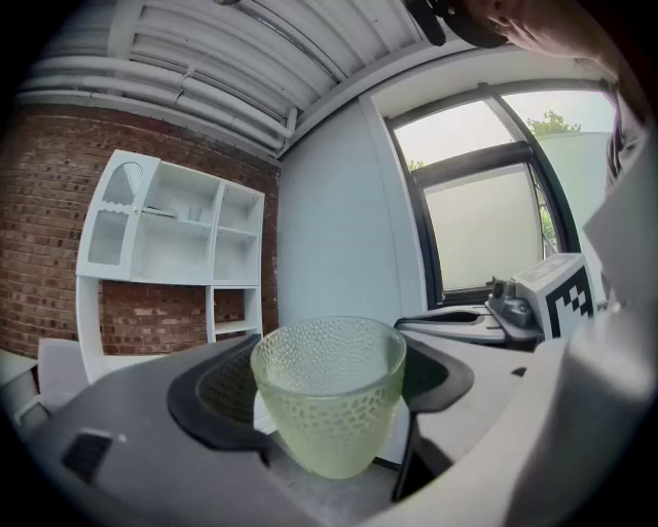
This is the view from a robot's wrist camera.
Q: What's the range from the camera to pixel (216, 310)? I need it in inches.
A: 36.6 in
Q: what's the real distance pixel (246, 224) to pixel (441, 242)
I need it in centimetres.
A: 136.6 cm
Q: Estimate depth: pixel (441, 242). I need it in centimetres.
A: 81.6 cm
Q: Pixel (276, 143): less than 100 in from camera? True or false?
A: True
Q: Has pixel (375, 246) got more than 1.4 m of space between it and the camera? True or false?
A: False
